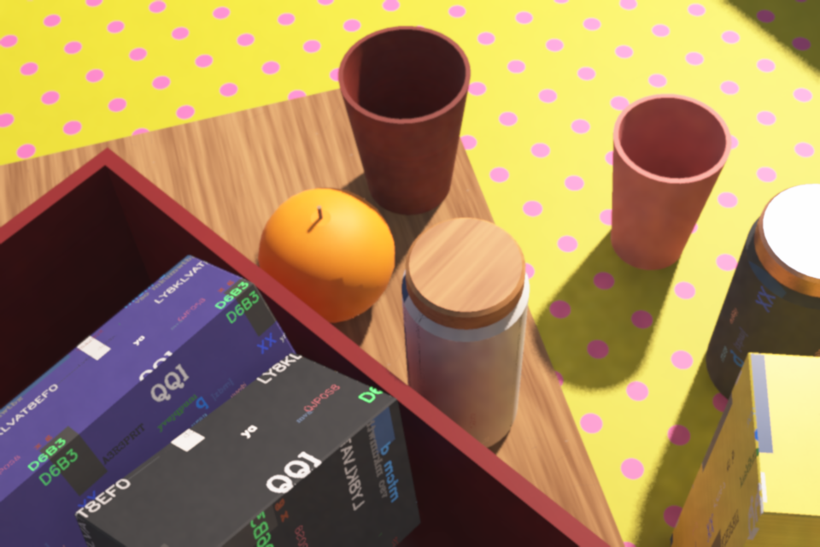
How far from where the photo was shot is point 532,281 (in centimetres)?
73.1

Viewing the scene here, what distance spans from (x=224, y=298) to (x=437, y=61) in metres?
0.27

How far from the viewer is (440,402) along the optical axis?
2.016 feet

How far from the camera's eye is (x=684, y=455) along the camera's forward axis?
2.170ft

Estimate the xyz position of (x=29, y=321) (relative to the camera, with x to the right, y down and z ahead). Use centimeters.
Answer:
(-21.8, 2.8, 66.3)

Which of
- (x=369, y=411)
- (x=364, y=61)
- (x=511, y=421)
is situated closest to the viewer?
(x=369, y=411)

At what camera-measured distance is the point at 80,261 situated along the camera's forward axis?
0.67m

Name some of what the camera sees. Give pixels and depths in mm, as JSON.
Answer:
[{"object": "cup", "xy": [406, 91], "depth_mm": 747}]

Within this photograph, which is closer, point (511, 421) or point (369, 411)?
point (369, 411)

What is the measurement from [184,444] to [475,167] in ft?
1.18

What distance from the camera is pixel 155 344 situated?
1.672 ft

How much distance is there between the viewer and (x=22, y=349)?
672 millimetres

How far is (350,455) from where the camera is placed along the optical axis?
47.7 centimetres

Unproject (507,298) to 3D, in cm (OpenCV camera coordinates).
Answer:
(4.6, 1.2, 54.6)

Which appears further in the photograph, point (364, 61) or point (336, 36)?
point (336, 36)

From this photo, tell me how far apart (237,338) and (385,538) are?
110 mm

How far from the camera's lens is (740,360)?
0.64m

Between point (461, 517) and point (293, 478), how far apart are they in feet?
0.54
